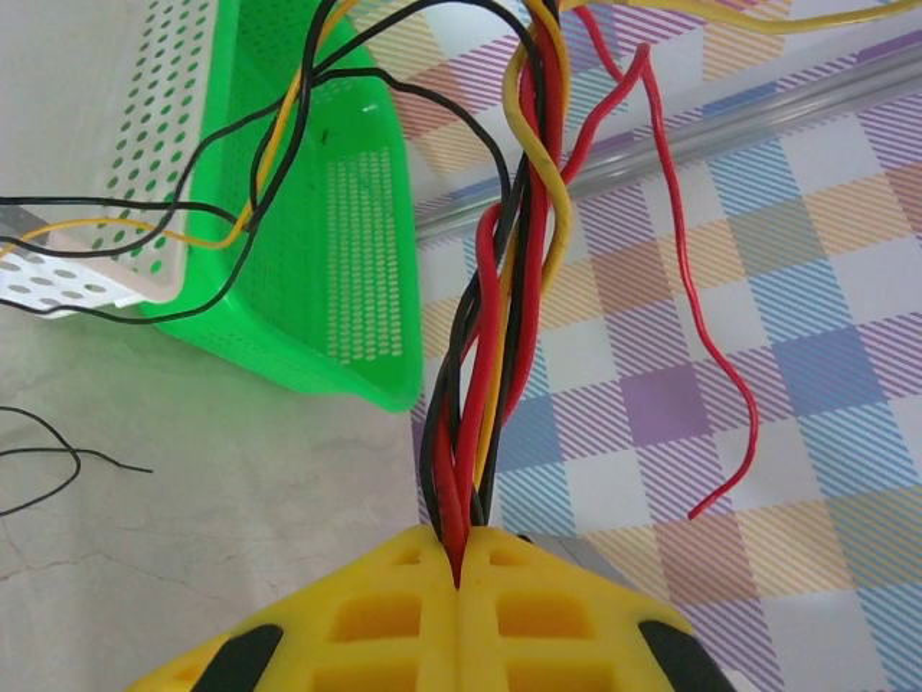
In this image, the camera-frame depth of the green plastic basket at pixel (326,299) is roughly 0.542 meters.
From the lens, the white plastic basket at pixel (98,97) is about 0.353 meters away.
